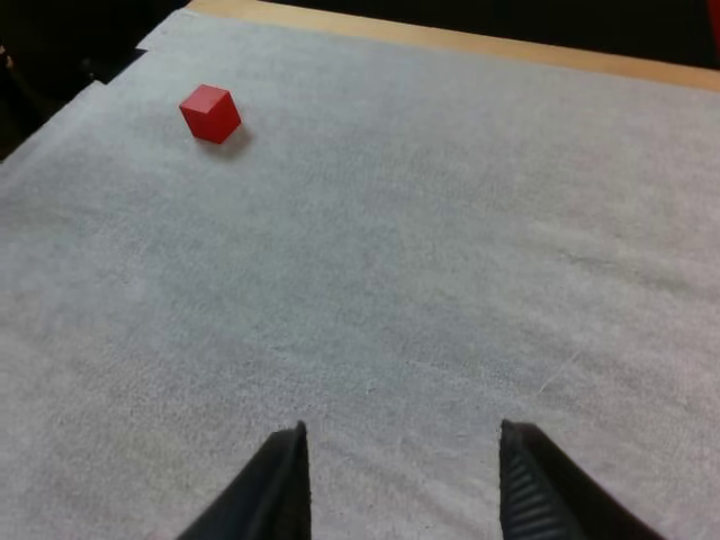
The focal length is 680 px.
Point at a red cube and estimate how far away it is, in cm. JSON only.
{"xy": [210, 115], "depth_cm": 68.3}
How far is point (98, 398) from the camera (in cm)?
53.7
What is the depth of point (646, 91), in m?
0.64
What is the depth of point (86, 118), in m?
0.78
